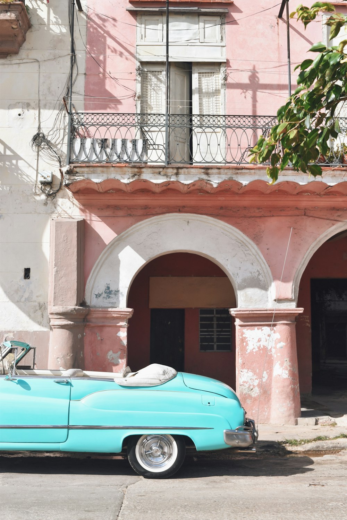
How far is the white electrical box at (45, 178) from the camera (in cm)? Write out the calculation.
Edges: (38, 177), (52, 177)
True span ≈ 26.1 cm
Span in the image = 52 - 38 = 14 px
Focal length ≈ 500 px
Depth = focal length × true span / span in the image = 500 × 26.1 / 14 = 932.1 cm
